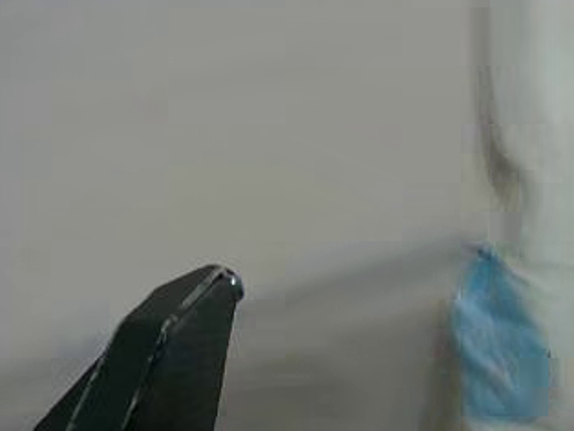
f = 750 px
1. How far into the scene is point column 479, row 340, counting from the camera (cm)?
35.7
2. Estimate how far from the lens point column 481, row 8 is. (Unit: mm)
439
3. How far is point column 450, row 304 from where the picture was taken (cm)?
37.8
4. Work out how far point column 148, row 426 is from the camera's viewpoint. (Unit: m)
0.080
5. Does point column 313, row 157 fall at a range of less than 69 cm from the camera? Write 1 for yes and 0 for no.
1
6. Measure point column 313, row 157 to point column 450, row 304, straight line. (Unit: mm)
112
